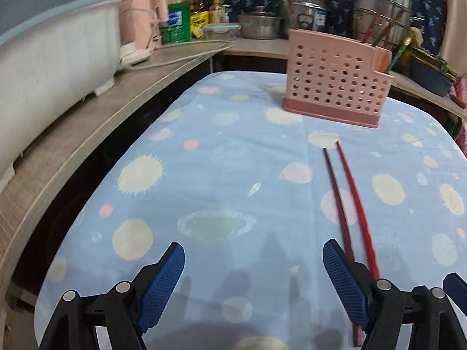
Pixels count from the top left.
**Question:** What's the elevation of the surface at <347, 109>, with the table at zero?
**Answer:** About 2.4 centimeters.

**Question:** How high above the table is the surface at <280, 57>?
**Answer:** About 1.9 centimeters.

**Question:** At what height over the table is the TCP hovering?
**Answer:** About 5.1 centimeters.

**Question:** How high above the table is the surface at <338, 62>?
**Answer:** About 10.3 centimeters.

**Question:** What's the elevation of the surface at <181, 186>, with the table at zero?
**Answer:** About 0.0 centimeters.

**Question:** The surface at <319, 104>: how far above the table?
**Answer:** About 2.1 centimeters.

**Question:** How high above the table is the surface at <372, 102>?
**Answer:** About 4.6 centimeters.

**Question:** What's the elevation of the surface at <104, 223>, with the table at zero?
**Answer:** About 0.0 centimeters.

